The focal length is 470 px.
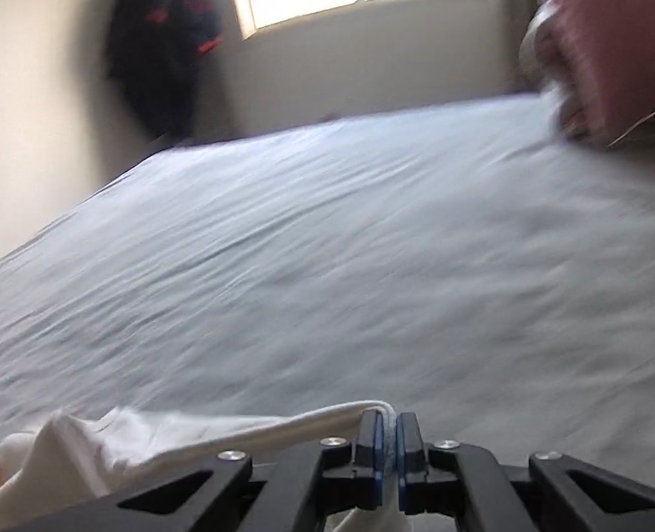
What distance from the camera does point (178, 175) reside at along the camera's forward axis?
4.442 feet

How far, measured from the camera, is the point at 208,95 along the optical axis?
2566 millimetres

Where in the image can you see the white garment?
(146, 438)

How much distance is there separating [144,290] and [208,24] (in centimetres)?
222.9

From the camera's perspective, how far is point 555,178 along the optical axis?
0.617 m

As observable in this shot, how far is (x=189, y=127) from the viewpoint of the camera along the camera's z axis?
2431mm

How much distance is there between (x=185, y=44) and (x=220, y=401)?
2.402m

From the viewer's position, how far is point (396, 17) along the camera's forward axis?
219.6 centimetres

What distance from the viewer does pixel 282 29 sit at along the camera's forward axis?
2.400 meters

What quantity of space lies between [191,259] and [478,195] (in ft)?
1.373

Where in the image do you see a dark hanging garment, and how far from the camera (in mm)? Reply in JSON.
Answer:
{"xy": [158, 36], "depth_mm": 2163}

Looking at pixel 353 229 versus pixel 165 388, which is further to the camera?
pixel 353 229

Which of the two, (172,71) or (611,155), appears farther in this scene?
(172,71)

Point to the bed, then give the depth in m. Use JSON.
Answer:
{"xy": [385, 267], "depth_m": 0.493}

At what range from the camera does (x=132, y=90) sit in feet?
7.443

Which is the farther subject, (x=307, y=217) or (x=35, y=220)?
(x=35, y=220)

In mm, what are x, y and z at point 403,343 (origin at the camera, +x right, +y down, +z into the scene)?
(61, 62, 369)

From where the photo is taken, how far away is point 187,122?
2406 mm

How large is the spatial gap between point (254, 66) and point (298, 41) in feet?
0.993

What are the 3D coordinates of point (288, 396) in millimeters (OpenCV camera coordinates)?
(-31, 98, 345)
